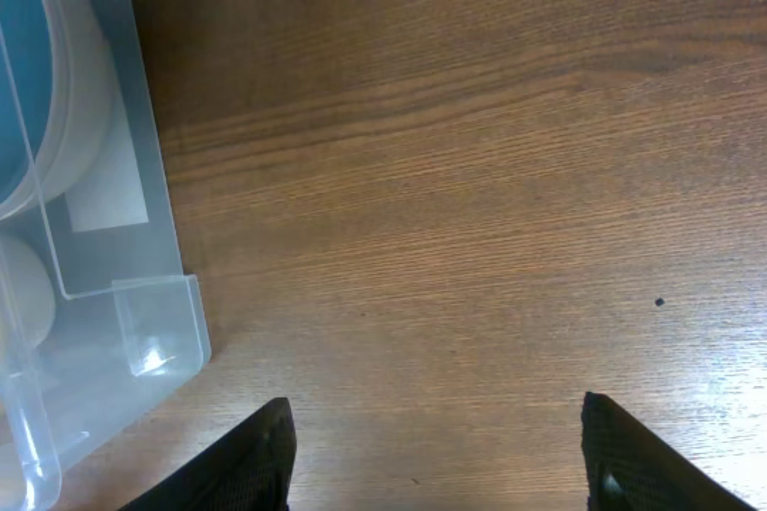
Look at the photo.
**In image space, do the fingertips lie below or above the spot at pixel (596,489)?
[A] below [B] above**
[B]

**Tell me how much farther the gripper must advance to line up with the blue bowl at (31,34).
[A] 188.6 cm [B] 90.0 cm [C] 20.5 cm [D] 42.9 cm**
[C]

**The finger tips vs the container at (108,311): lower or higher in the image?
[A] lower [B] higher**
[A]

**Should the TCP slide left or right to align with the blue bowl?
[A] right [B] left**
[B]

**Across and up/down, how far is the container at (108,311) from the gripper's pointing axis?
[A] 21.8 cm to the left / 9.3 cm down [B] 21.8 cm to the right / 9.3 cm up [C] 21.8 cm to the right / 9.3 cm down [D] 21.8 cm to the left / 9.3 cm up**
[A]

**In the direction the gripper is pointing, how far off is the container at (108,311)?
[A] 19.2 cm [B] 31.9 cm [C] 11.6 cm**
[A]

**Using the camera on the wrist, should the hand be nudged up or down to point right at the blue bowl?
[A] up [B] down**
[A]

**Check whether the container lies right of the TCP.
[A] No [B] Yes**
[A]

